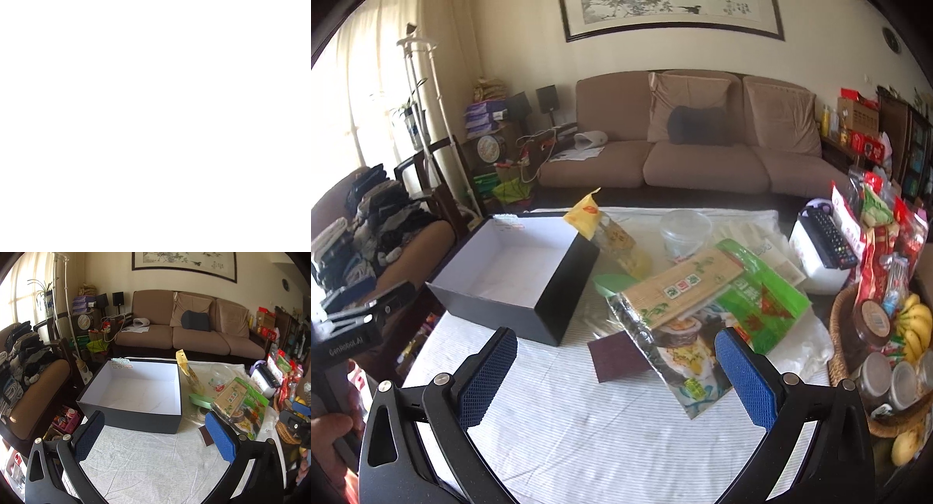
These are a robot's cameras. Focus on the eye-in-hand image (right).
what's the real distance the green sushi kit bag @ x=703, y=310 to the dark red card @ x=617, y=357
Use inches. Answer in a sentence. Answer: A straight line from the green sushi kit bag @ x=703, y=310 to the dark red card @ x=617, y=357 would be 5.8 in long.
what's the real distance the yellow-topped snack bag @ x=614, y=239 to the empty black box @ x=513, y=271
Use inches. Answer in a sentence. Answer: A straight line from the yellow-topped snack bag @ x=614, y=239 to the empty black box @ x=513, y=271 would be 10.8 in long.
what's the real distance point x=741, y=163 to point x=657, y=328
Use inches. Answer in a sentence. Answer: A straight line from point x=741, y=163 to point x=657, y=328 would be 42.4 in long.
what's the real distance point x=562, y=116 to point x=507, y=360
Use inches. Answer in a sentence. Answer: A straight line from point x=562, y=116 to point x=507, y=360 would be 81.0 in long.
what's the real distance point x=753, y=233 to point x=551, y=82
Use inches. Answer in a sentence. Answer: A straight line from point x=753, y=233 to point x=551, y=82 would be 75.8 in long.
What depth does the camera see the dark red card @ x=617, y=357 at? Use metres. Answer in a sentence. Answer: Measured from the camera, the dark red card @ x=617, y=357 is 0.345 m away.
